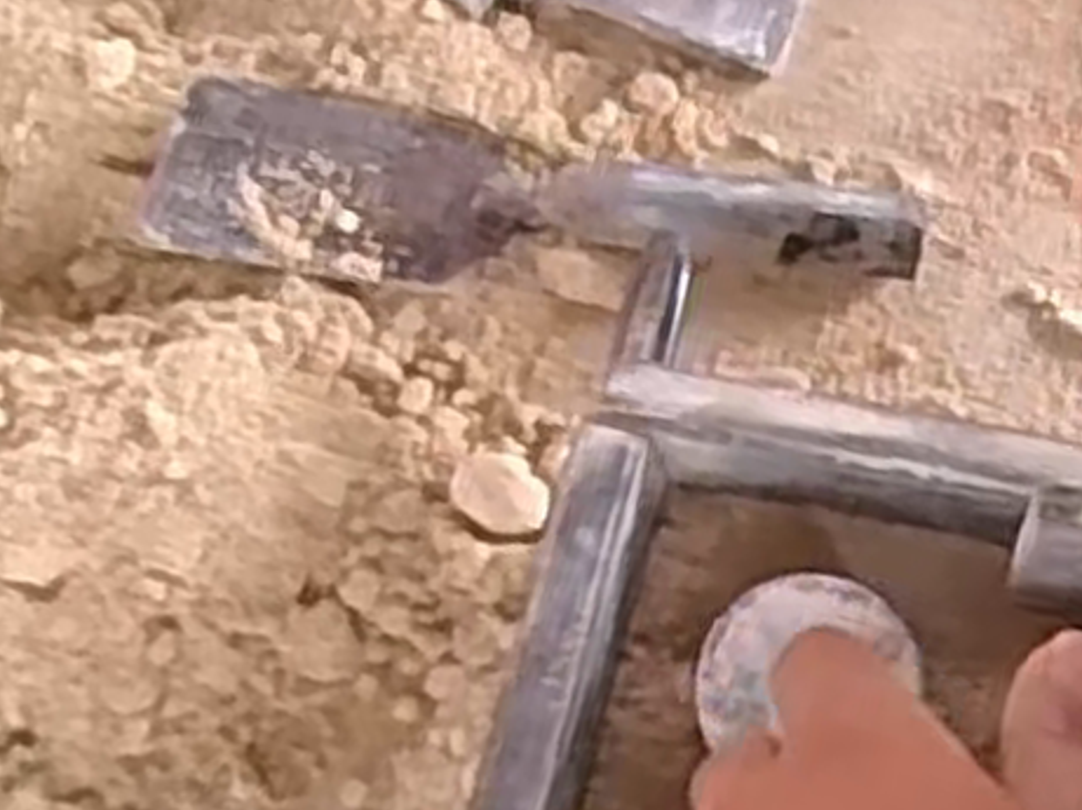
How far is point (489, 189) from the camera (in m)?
0.639
